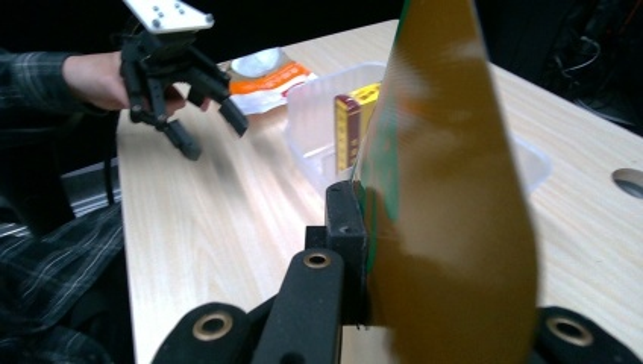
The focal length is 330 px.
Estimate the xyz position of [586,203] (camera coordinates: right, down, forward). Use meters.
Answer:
(0.278, 0.023, 0.343)

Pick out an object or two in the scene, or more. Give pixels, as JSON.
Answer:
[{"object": "bag", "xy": [448, 213]}]

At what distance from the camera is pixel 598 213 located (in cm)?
33.4

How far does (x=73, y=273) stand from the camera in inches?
14.22

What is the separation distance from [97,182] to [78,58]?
43.95 inches

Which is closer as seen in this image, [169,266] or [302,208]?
[169,266]

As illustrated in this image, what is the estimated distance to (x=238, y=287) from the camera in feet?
0.973

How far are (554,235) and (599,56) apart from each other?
156.3 centimetres

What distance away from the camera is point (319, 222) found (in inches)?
13.53

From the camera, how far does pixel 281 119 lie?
481 millimetres

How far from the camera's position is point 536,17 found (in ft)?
3.969

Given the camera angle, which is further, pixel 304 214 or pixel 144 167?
pixel 144 167

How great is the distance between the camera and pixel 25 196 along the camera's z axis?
46.9 centimetres

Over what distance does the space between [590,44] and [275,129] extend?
60.40 inches

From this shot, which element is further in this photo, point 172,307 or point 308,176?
point 308,176

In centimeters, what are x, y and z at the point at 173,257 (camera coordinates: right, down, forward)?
(-14.5, 7.4, 32.3)

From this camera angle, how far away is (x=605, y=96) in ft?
4.938

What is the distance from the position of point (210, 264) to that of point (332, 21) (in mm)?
923
